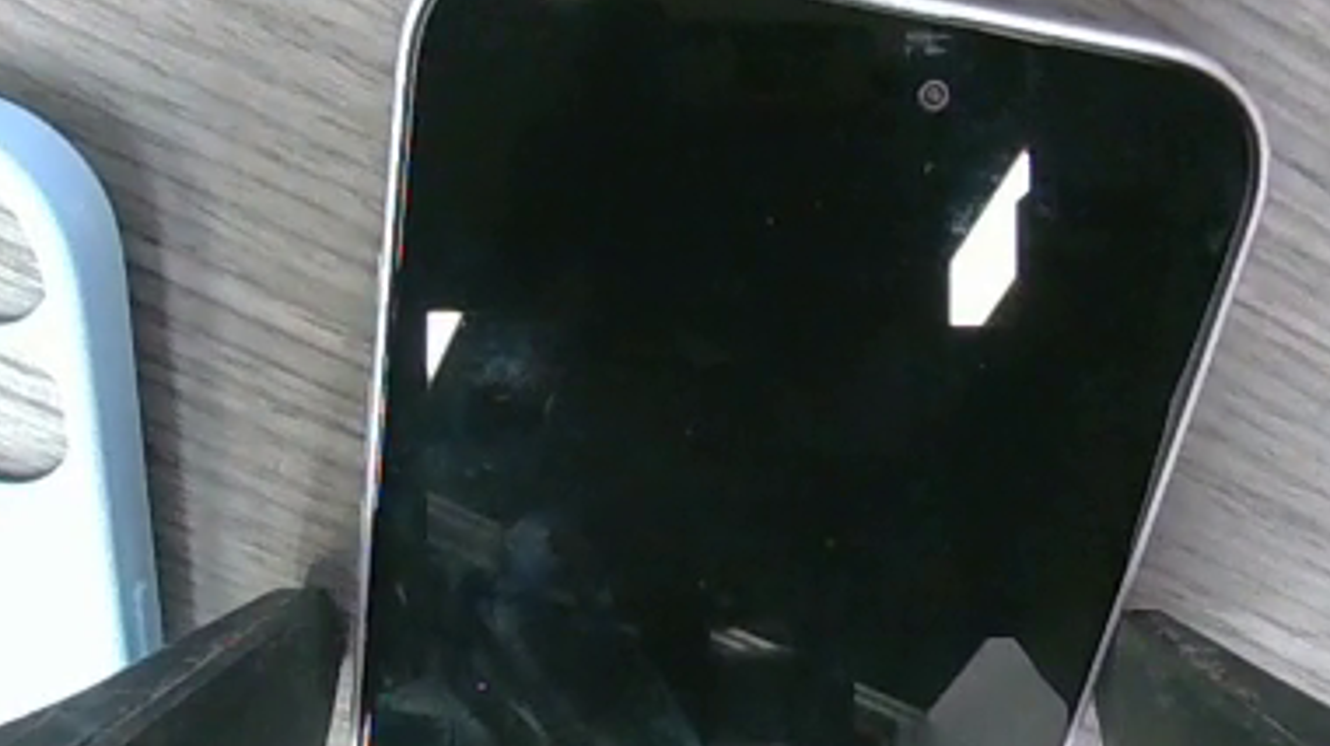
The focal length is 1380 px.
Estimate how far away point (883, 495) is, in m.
0.137
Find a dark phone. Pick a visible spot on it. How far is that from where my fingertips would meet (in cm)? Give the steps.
Where the fingertips would meet: at (707, 633), depth ≈ 14.9 cm
Dark phone: at (810, 292), depth ≈ 12.7 cm
Forward = object depth - fingertip depth = 12.7 - 14.9 = -2.2 cm
Right of the fingertips ≈ 1.0 cm
Down from the fingertips ≈ -3.4 cm
Total distance = sqrt(forward^2 + right^2 + down^2) = sqrt((-2.2)^2 + 1.0^2 + (-3.4)^2) = 4.2 cm
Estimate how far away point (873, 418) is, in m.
0.133
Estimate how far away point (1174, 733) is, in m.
0.123
